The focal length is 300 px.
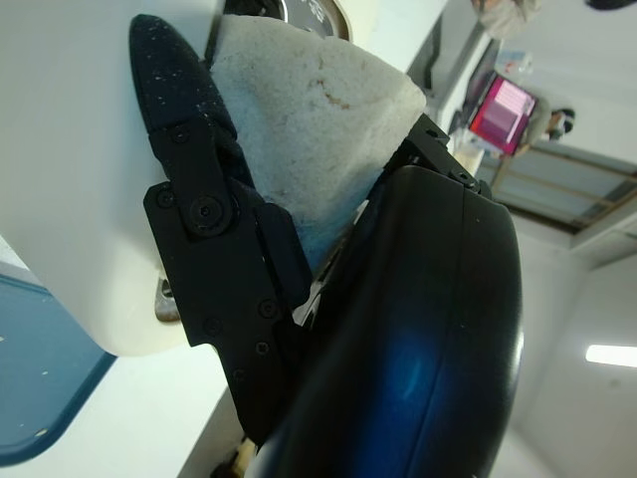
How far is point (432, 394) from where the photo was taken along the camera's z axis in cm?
5.3

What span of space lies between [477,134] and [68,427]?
5.162 feet

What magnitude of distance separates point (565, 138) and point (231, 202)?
10.122 feet

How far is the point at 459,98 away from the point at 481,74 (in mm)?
199

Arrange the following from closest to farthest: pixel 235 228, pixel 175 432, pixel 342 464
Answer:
pixel 342 464 < pixel 235 228 < pixel 175 432

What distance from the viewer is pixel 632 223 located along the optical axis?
8.901 feet

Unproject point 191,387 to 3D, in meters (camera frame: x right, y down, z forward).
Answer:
(-0.190, 0.251, 0.486)

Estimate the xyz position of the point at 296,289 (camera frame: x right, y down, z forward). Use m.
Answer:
(-0.003, 0.014, 0.077)

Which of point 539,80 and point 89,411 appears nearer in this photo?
point 89,411

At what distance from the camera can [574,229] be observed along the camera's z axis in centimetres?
357.5

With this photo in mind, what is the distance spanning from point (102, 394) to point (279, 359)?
37.1 centimetres

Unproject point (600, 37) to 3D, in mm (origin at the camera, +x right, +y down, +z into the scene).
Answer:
(1625, -1090, 1576)

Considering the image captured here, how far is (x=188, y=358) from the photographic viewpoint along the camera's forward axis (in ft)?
1.453

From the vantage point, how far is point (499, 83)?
1300mm

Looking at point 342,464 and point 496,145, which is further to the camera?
point 496,145

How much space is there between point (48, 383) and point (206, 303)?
0.310 metres

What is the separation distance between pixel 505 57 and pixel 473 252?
1721 mm

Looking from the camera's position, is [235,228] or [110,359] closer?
[235,228]

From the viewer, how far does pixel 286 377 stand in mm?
70

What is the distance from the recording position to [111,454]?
15.10 inches

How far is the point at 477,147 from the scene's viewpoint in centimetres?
149.9

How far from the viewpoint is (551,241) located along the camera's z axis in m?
3.711

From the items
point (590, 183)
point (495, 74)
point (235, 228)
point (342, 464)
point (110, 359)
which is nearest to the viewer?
point (342, 464)
